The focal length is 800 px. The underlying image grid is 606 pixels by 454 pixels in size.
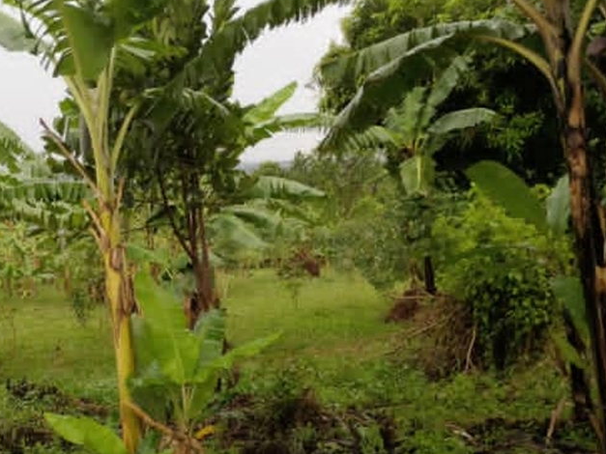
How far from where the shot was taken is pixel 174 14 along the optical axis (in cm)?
725

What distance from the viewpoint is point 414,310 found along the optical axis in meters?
11.7

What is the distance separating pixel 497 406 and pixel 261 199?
3928 millimetres

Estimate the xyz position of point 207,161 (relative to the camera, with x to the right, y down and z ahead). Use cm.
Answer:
(-96, -64, 794)

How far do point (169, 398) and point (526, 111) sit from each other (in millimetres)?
8184

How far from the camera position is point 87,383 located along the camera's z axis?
817 cm

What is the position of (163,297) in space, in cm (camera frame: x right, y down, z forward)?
(-80, 40, 447)

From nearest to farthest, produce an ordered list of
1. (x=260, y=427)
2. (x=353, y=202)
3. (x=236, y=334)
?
(x=260, y=427) → (x=236, y=334) → (x=353, y=202)

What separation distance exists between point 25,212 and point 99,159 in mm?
5902

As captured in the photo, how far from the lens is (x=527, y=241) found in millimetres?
7149

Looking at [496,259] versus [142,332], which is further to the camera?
[496,259]

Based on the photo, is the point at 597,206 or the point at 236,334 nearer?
the point at 597,206

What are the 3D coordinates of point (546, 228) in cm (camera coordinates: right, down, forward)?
(127, 2, 450)

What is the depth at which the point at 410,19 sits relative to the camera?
1315 centimetres

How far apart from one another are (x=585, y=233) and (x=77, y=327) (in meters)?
10.3

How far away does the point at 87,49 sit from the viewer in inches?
174

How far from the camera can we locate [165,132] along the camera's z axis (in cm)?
731

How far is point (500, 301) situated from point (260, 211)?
3.29m

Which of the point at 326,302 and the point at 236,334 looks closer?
the point at 236,334

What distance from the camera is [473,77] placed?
1124 centimetres

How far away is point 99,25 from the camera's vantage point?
4399 mm

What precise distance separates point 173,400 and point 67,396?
350 centimetres

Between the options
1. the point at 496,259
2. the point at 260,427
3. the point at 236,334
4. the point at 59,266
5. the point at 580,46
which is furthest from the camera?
the point at 59,266
